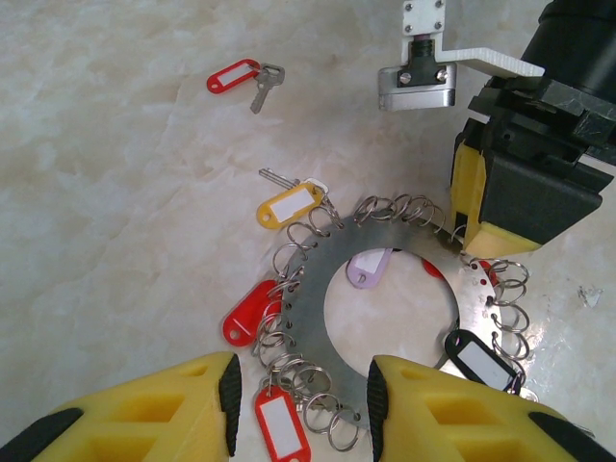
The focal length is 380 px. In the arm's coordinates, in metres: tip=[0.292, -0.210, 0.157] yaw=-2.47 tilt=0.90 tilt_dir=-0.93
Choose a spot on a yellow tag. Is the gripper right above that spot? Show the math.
Yellow tag: at (281, 211)
Going straight down, the gripper lands at: (293, 397)
Error right in the picture ≈ -0.011 m
Error up in the picture ≈ 0.121 m
Picture right, in the arm's axes = (cos(yaw), sin(yaw)) = (cos(-2.47), sin(-2.47)) = (-0.783, -0.622)
Picture up, in the arm's axes = (-sin(yaw), cos(yaw)) = (0.622, -0.783)
Move = error right * picture right + error up * picture up = -0.011 * (-0.783, -0.622) + 0.121 * (0.622, -0.783) = (0.084, -0.088) m
Goal = tip + move = (0.292, -0.210) + (0.084, -0.088) = (0.376, -0.298) m
Length of the move = sqrt(0.084^2 + (-0.088)^2) = 0.122 m
Lined up (within 0.02 m)? 0.122 >= 0.02, so no
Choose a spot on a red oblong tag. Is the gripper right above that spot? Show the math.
Red oblong tag: at (241, 324)
Going straight down, the gripper lands at: (293, 397)
Error right in the picture ≈ -0.034 m
Error up in the picture ≈ 0.041 m
Picture right, in the arm's axes = (cos(yaw), sin(yaw)) = (cos(-2.47), sin(-2.47)) = (-0.783, -0.622)
Picture up, in the arm's axes = (-sin(yaw), cos(yaw)) = (0.622, -0.783)
Move = error right * picture right + error up * picture up = -0.034 * (-0.783, -0.622) + 0.041 * (0.622, -0.783) = (0.052, -0.011) m
Goal = tip + move = (0.292, -0.210) + (0.052, -0.011) = (0.344, -0.221) m
Length of the move = sqrt(0.052^2 + (-0.011)^2) = 0.053 m
Lined up (within 0.02 m)? 0.053 >= 0.02, so no
